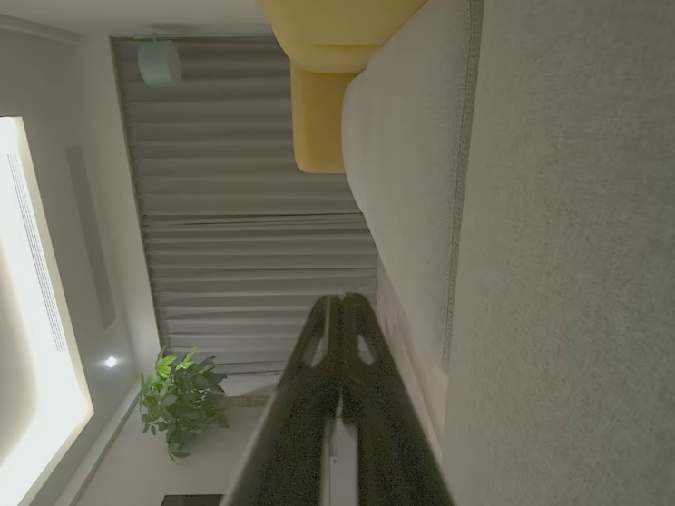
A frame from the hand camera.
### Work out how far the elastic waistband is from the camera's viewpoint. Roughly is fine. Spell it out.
not in frame

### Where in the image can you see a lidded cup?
not visible

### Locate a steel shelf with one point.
no steel shelf in view

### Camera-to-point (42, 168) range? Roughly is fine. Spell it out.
three hundred three centimetres

